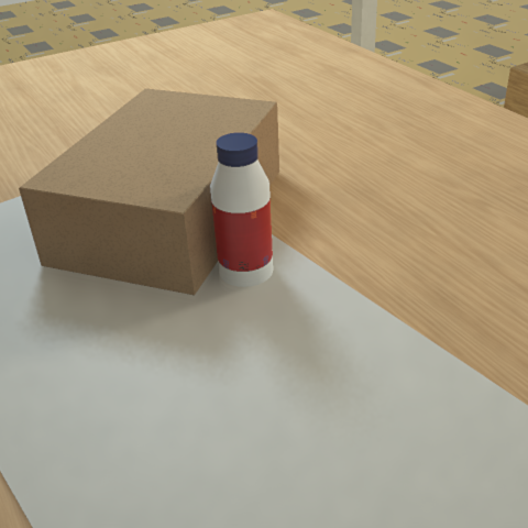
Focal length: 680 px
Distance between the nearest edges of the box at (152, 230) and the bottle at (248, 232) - 4 mm
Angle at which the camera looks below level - 36°
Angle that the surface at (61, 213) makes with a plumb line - 0°
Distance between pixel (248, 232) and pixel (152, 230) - 72 mm
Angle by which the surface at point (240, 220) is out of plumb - 0°
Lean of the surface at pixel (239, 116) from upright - 90°
